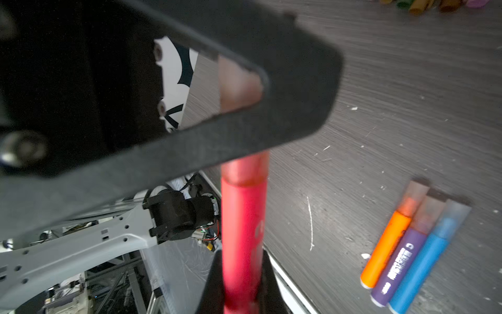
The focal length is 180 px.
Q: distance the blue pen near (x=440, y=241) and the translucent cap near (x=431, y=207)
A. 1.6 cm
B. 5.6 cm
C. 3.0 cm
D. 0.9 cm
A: C. 3.0 cm
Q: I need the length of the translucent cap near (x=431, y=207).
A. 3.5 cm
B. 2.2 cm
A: A. 3.5 cm
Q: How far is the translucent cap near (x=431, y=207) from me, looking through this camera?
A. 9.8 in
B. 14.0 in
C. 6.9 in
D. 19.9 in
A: C. 6.9 in
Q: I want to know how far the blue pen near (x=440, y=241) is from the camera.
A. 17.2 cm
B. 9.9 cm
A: A. 17.2 cm
